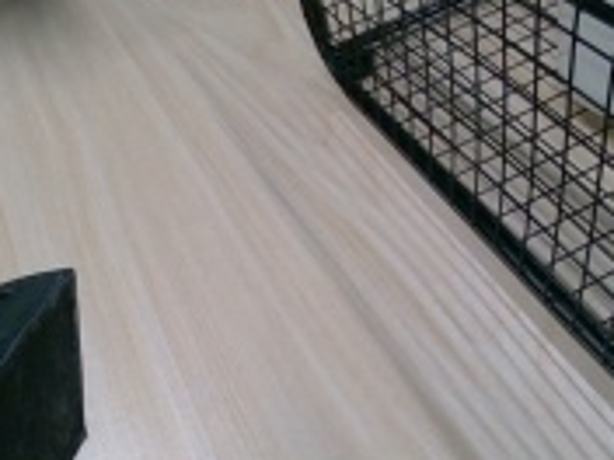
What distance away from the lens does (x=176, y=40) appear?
390 mm

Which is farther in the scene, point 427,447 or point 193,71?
point 193,71

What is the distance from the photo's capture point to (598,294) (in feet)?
0.759

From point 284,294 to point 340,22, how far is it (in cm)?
16.1

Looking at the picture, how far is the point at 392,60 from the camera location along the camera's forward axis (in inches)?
13.32

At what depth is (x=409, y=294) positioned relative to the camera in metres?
0.248

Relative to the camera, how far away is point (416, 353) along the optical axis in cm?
23.1

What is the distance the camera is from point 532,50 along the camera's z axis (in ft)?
1.056

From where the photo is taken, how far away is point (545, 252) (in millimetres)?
245

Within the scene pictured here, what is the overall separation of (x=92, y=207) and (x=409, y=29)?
0.163 meters

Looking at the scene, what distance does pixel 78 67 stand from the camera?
39.1 centimetres

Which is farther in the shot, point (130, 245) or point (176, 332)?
point (130, 245)

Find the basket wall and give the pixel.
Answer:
[528,67]

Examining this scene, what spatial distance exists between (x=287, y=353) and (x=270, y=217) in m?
0.063

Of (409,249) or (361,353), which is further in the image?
(409,249)

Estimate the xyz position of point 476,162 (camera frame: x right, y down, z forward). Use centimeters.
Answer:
(6.1, -2.4, 27.6)

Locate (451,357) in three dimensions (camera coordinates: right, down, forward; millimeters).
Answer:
(43, 38, 228)

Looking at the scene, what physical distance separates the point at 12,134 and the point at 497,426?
0.265m
